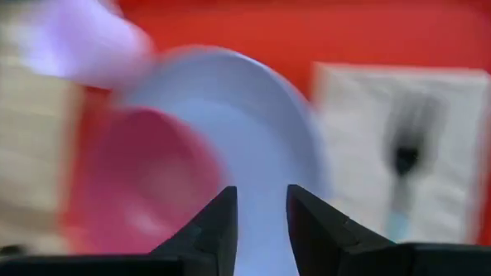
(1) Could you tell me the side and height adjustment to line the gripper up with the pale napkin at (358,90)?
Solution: Right 93 millimeters; up 24 millimeters.
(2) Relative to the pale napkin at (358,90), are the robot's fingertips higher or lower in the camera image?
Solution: Lower.
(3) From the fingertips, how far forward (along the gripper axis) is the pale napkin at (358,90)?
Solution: 134 millimeters.
